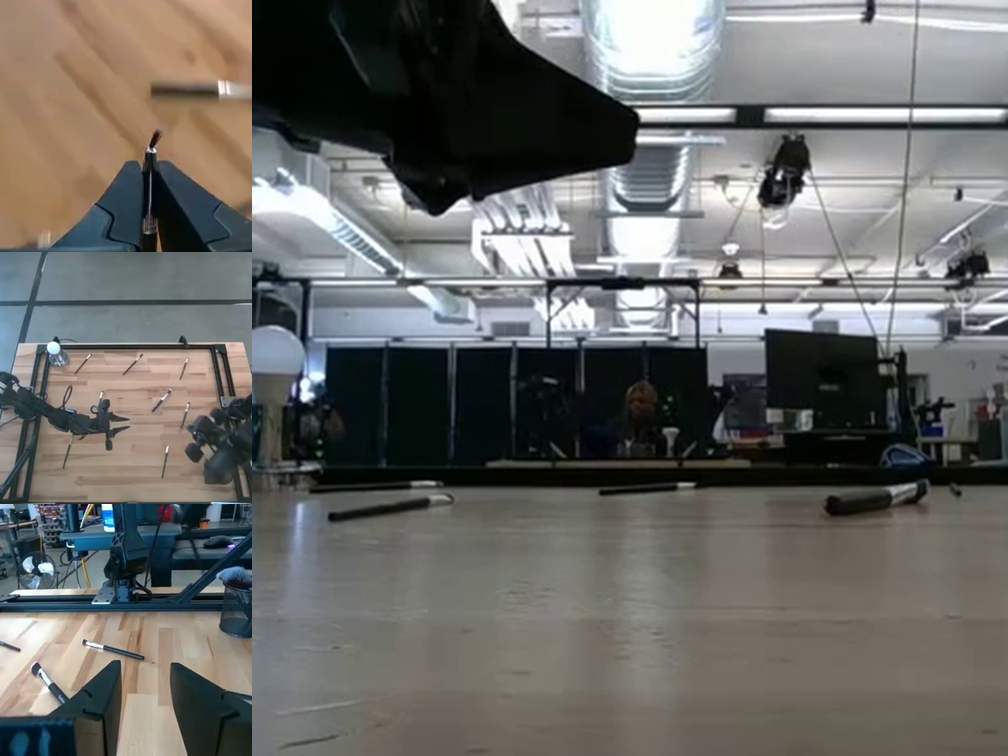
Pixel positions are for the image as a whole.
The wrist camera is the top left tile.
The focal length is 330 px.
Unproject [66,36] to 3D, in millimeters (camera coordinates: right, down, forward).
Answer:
(-71, -108, 398)

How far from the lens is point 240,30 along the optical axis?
412 millimetres

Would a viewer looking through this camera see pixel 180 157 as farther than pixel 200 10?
No

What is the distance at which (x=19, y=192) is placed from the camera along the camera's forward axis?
0.32m

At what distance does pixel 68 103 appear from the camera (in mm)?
363

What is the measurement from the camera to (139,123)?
1.172 feet

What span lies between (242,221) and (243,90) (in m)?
0.33

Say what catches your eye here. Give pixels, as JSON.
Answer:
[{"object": "brush", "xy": [150, 181]}]

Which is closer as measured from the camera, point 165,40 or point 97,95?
point 97,95

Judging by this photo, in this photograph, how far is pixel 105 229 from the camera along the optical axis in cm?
6.4

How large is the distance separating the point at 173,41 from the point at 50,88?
6.20 inches

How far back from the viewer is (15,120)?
0.35 meters

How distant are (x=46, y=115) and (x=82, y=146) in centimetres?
5.3

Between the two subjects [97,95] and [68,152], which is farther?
[97,95]

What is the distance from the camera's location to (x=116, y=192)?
8.1cm

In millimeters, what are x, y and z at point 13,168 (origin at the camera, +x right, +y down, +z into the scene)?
(-112, 43, 332)

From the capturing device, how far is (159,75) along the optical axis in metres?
0.38

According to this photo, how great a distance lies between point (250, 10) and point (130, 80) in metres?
0.19
